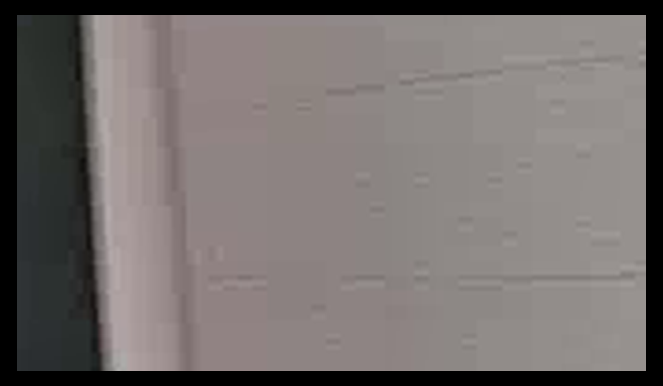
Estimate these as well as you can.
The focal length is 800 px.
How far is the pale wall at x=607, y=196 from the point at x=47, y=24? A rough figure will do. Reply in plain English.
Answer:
Around 80 cm, point to point.
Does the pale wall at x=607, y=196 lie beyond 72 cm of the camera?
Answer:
Yep
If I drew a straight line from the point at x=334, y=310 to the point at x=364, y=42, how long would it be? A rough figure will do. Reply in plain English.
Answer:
Best guess: 43 cm.
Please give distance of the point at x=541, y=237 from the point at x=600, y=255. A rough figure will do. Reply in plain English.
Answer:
About 8 cm, straight-line.
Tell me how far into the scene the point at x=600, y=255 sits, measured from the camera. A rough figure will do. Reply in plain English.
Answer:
110 cm, roughly.
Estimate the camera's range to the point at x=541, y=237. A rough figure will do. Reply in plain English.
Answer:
Close to 114 cm.
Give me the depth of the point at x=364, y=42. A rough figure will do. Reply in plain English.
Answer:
Maybe 124 cm.
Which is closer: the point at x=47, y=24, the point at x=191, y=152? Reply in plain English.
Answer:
It's the point at x=47, y=24.
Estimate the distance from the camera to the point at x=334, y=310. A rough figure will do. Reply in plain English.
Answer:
128 cm from the camera.
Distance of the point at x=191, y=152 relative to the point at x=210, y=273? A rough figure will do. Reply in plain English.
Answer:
That's roughly 22 cm.
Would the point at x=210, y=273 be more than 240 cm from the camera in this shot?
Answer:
Nope
